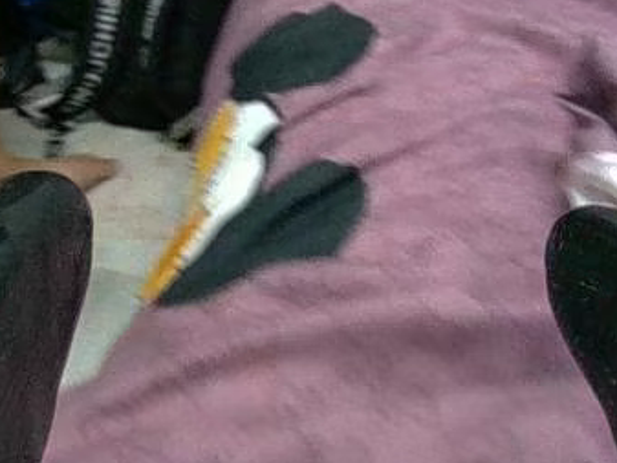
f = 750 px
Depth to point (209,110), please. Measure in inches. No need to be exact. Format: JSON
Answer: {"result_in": 19}
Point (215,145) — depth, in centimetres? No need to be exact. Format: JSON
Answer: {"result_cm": 41}
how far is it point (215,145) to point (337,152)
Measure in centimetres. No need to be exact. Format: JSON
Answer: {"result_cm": 10}
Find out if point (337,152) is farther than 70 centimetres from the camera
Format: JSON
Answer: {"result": false}
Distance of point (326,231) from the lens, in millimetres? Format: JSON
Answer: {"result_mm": 296}
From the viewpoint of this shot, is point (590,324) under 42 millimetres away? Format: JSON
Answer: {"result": false}
